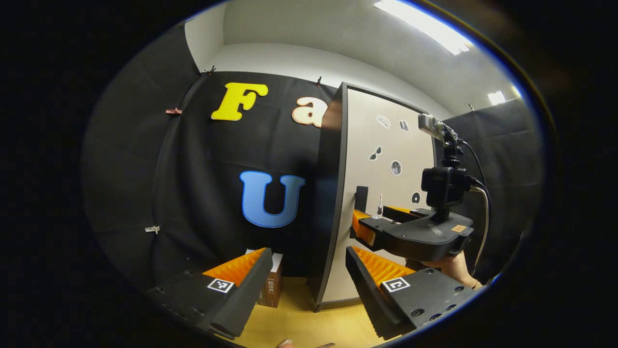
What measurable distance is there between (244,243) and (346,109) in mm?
826

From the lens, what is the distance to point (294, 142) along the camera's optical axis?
2.757 ft

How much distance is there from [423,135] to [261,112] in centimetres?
81.6

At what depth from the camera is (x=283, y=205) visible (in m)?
0.785

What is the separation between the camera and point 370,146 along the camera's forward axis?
1.315 ft

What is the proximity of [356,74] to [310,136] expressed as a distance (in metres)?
1.083

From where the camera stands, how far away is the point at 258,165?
0.765 m

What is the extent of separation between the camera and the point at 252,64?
0.822 m

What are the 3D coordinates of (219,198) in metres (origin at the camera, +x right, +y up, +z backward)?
(-0.444, -0.128, -0.680)

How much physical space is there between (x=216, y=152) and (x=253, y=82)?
0.573 m

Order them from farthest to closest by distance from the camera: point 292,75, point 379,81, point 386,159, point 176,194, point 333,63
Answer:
point 379,81 > point 333,63 > point 292,75 > point 176,194 > point 386,159

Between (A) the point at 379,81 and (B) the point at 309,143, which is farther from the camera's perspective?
(A) the point at 379,81

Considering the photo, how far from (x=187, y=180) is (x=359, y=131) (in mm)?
819

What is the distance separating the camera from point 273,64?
34.74 inches

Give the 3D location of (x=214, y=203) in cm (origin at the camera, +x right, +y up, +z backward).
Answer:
(-47.3, -15.4, -66.8)

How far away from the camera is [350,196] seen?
1.248 feet

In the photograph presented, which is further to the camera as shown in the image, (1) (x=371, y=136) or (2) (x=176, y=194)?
(2) (x=176, y=194)

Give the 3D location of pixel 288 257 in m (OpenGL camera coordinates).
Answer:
(-0.108, -0.522, -0.758)

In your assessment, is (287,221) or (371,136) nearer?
(371,136)

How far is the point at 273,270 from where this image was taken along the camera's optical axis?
1.296 feet

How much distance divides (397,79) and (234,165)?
2.283m

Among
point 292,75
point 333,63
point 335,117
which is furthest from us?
point 333,63

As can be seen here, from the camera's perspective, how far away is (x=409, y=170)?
1.336 feet
